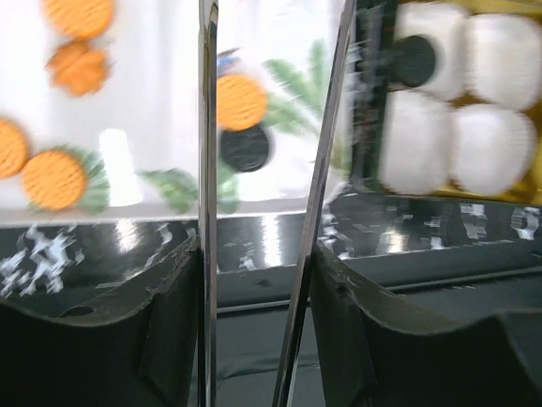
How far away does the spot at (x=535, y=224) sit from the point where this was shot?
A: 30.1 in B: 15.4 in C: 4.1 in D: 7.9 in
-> B: 15.4 in
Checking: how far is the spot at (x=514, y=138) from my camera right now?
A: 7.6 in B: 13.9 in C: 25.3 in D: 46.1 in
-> B: 13.9 in
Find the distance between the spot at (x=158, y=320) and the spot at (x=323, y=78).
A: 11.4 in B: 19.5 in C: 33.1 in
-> A: 11.4 in
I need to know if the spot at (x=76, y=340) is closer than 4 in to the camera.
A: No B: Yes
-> B: Yes
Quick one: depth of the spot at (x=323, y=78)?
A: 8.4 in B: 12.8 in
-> B: 12.8 in
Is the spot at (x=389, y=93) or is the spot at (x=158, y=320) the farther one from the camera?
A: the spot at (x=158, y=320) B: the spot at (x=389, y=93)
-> B: the spot at (x=389, y=93)
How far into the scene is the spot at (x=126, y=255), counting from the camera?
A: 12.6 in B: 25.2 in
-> A: 12.6 in
